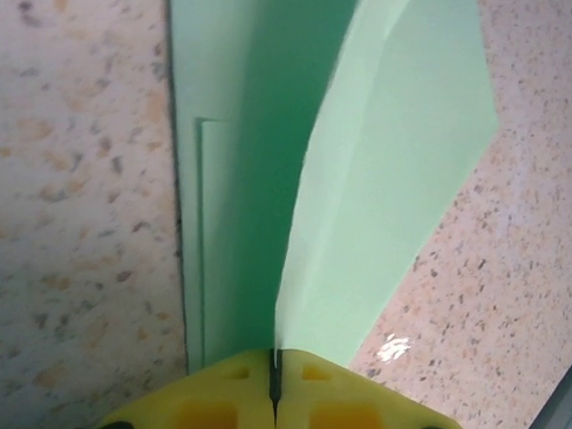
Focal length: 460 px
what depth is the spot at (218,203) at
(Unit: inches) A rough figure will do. 3in
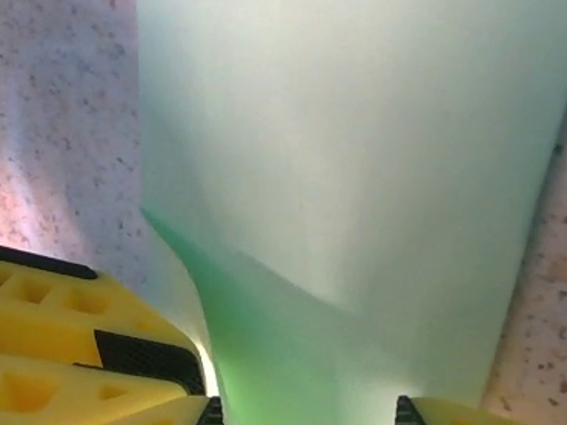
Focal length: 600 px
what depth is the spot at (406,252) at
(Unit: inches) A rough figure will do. 4in
